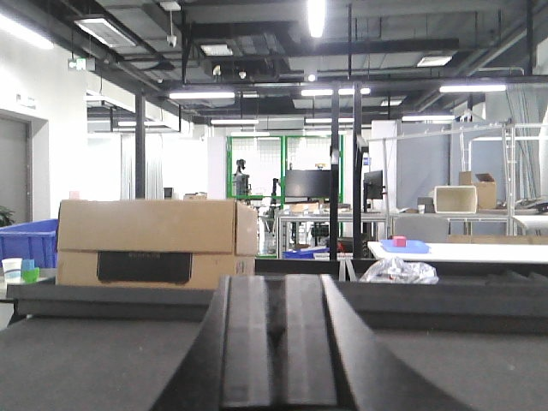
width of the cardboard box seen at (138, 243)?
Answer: 0.21 metres
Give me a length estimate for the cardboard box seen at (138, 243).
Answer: 0.49 metres
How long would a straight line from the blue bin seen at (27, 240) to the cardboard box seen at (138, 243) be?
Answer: 0.85 metres
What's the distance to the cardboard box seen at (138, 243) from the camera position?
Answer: 1.04 metres
